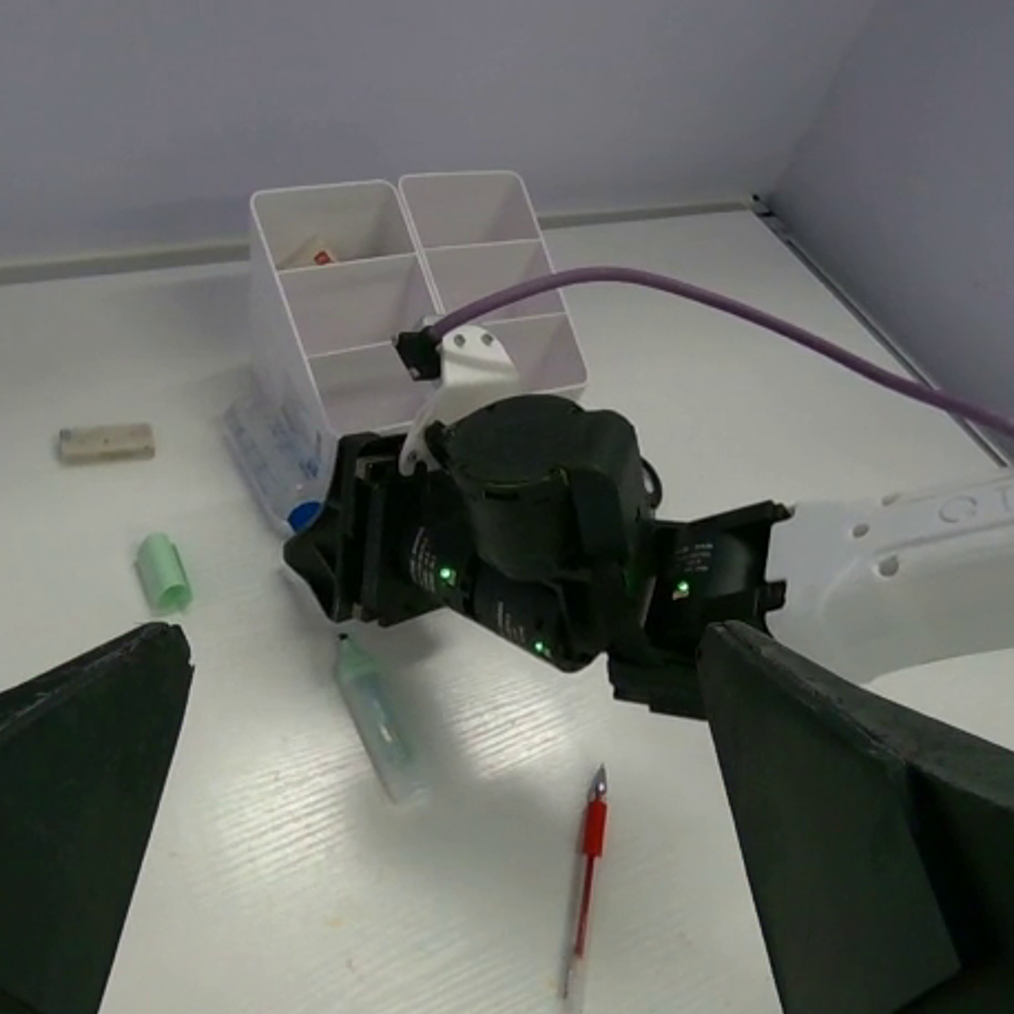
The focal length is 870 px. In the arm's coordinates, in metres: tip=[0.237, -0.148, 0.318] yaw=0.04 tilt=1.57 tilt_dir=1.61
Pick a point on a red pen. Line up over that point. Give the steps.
Red pen: at (594, 818)
Going straight down, the gripper lands at: (310, 1005)
Offset right in the image: about 0.140 m
Offset up in the image: about 0.095 m
Image right, in the arm's axes = (cos(yaw), sin(yaw)) = (cos(0.04), sin(0.04)) = (0.999, 0.040)
Image up, in the arm's axes = (-sin(yaw), cos(yaw)) = (-0.040, 0.999)
Move = offset right * image right + offset up * image up = 0.140 * (0.999, 0.040) + 0.095 * (-0.040, 0.999) = (0.136, 0.101) m
Goal = tip + move = (0.237, -0.148) + (0.136, 0.101) = (0.373, -0.047) m
Distance to move = sqrt(0.136^2 + 0.101^2) = 0.169 m
Lined up before the move (within 0.02 m)? 0.169 >= 0.02, so no
